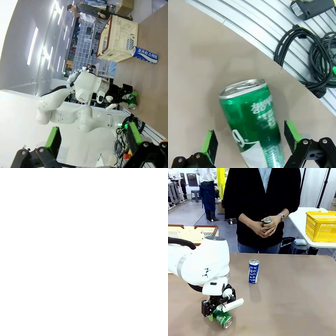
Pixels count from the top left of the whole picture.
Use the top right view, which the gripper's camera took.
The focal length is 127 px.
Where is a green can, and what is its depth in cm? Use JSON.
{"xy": [253, 118], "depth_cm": 9.5}
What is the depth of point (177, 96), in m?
0.13
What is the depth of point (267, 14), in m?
0.25
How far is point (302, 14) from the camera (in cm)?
23.3
